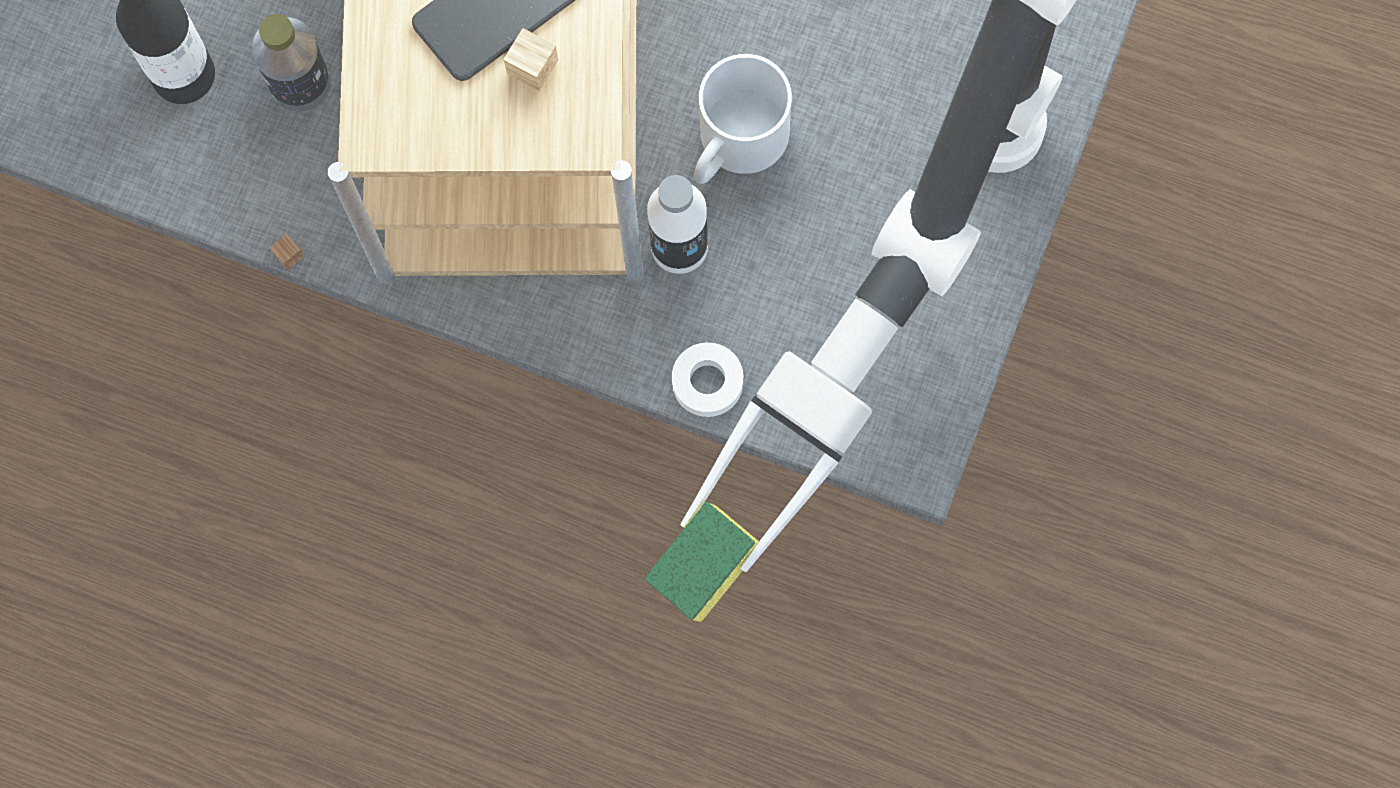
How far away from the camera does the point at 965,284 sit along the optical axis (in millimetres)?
2266

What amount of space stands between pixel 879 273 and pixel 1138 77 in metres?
1.15

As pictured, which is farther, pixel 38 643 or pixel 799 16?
pixel 38 643

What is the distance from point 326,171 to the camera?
90.63 inches

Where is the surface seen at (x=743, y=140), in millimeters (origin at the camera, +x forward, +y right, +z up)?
(2212, 39, 226)

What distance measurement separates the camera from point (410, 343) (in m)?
3.05

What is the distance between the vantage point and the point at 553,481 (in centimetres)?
300.6

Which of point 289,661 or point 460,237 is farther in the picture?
point 289,661

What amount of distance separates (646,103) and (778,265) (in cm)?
20.0

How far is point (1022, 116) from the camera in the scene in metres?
2.17

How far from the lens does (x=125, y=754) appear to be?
9.614 feet

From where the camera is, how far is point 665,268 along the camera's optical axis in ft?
7.44

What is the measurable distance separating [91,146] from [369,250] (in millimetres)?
325

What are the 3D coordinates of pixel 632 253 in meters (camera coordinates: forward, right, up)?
(2.185, -0.059, 0.124)

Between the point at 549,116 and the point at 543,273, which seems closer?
the point at 549,116

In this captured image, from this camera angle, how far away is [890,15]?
233.3cm

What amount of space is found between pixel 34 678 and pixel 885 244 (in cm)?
136.6
